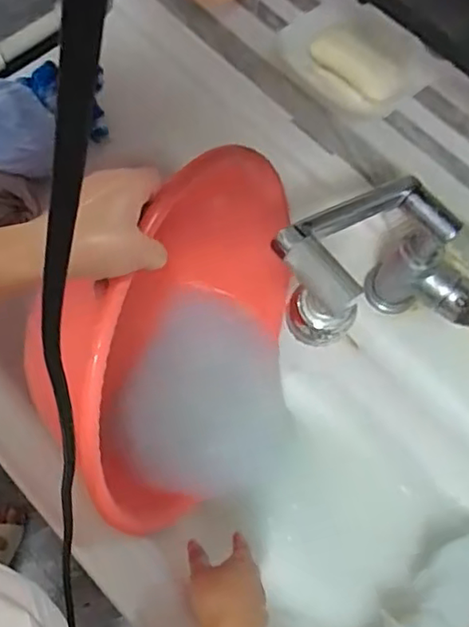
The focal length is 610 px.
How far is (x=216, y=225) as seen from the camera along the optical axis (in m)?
0.66

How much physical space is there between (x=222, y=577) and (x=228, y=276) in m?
0.34

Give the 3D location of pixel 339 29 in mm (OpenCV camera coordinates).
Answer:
(88, -255, 628)

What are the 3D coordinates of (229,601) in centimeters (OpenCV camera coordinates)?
(-0.6, 22.8, 45.7)

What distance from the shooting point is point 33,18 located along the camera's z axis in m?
0.95

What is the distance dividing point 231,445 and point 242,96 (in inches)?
16.80

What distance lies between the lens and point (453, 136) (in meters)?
0.62

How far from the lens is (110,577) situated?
530 mm

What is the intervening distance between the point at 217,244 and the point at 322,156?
0.18 metres

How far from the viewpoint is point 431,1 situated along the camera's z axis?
1.587 ft

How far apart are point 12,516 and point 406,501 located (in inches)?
36.83

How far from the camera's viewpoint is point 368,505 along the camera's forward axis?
733mm

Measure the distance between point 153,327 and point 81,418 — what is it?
0.948ft

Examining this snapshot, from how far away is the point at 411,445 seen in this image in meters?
0.73

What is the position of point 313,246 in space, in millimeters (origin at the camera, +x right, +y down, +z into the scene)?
(48, -41, 434)

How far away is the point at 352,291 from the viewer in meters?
0.43

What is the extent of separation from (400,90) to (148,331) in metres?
0.34

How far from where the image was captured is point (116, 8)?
0.87m
